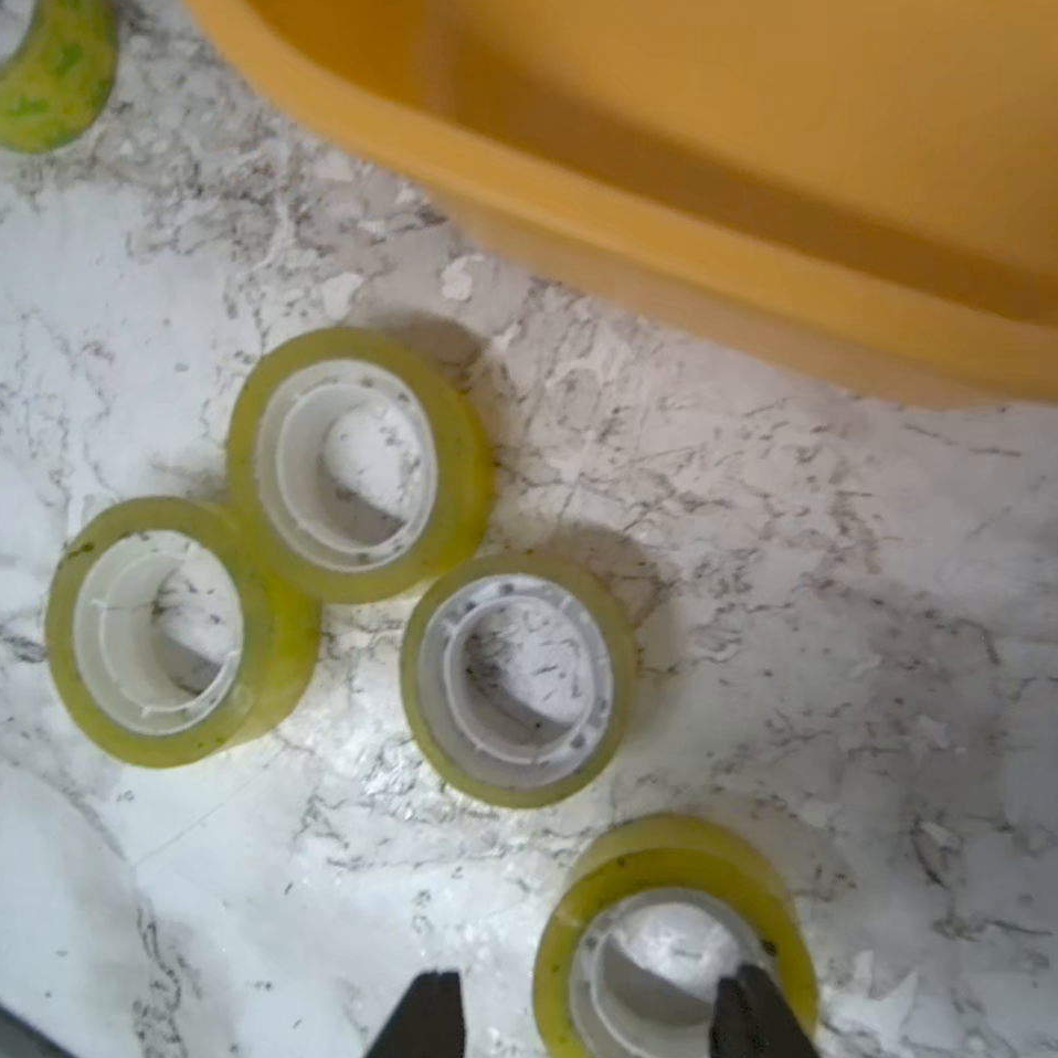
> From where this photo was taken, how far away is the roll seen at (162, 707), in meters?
0.147
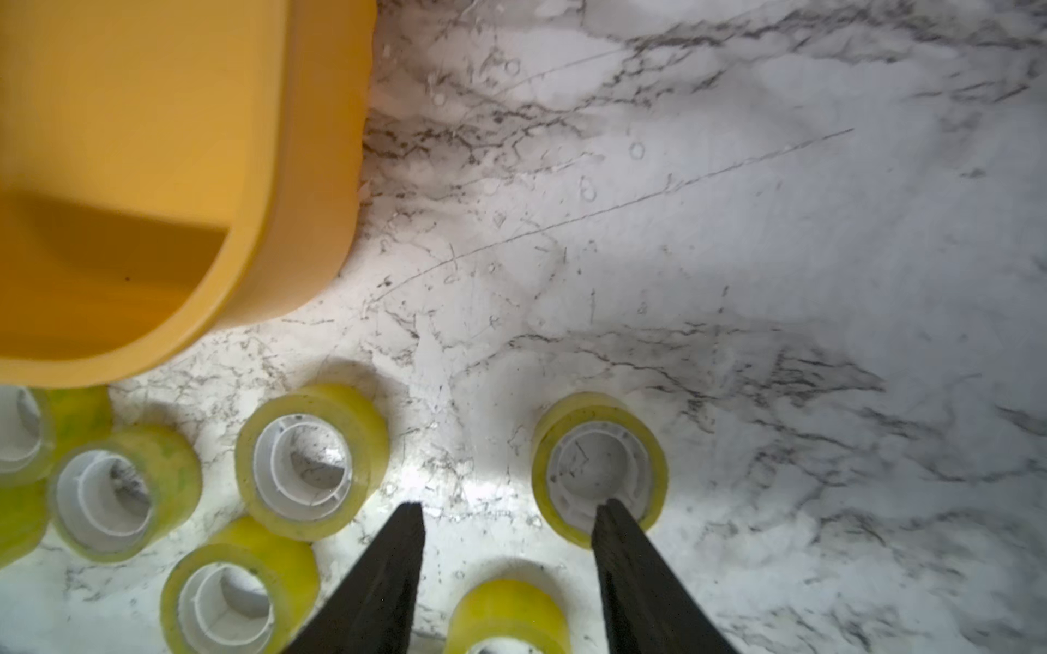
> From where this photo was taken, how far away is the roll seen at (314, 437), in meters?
0.145
